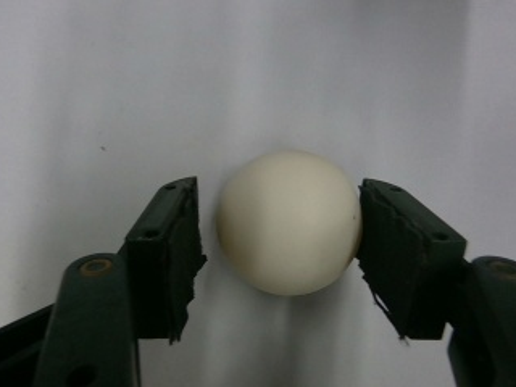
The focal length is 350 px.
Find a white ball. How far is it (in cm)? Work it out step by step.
Location: (287, 216)
Edge pixels: (216, 223), (360, 223)
Size in the image = 360 - 216 = 144 px
Physical size ~ 3.6 cm
Depth = focal length * physical size / size in the image = 350 * 3.6 / 144 = 8.8 cm
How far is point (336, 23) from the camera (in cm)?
12.4
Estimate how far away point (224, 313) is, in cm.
11.8
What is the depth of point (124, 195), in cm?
12.1
